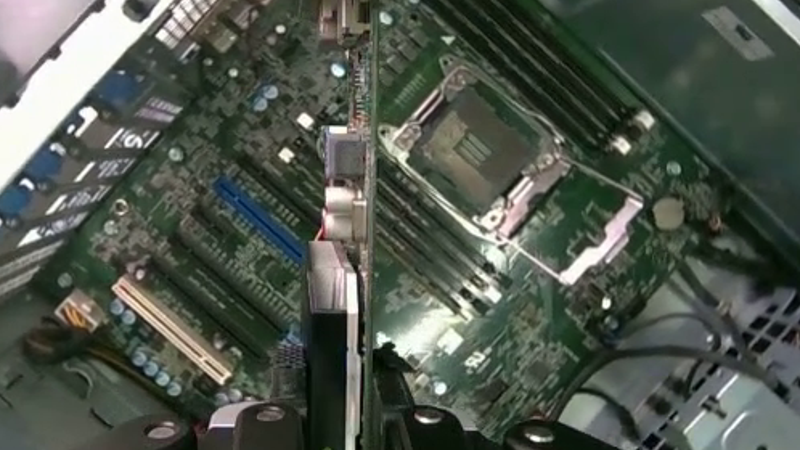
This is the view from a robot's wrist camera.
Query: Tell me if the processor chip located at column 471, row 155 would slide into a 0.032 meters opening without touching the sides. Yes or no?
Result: no
